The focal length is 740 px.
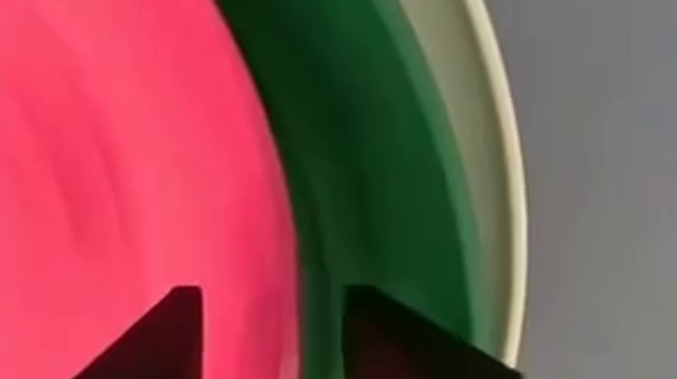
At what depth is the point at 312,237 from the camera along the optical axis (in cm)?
13.4

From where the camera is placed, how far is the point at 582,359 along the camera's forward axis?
174mm

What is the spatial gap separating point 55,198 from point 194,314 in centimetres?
5.5

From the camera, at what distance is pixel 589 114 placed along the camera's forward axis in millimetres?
153

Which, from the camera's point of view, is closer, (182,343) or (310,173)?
(182,343)

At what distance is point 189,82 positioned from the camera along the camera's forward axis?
0.124m

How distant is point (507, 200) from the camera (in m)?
0.137

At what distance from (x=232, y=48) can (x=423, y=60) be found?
3.1 centimetres

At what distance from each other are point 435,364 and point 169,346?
0.029 meters

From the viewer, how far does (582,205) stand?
160 mm

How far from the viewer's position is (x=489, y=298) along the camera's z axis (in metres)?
0.140

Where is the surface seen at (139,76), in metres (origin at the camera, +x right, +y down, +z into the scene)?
(-0.035, -0.020, 0.124)

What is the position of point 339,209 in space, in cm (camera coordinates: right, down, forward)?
(0.0, 0.4, 13.2)

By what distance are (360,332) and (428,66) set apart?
4.8 centimetres

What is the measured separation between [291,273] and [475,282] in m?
0.032

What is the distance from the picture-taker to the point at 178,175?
13.0 cm

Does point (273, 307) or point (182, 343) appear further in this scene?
point (273, 307)

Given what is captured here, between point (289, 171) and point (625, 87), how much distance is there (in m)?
0.068

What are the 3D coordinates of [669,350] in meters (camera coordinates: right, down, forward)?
(0.072, 0.036, 0.179)

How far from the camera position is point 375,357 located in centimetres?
9.1
